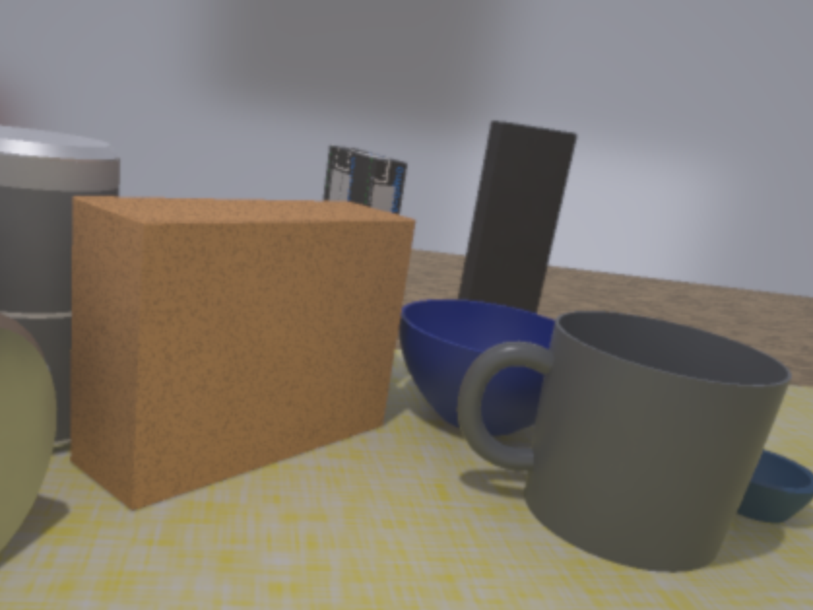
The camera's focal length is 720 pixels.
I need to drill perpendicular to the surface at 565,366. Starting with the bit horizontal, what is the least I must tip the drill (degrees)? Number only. 1
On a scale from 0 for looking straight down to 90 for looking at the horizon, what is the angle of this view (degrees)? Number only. 76
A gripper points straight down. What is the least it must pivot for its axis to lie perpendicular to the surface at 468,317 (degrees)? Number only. 81
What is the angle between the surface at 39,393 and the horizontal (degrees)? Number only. 90
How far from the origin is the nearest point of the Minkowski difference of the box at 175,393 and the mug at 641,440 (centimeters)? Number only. 5.6
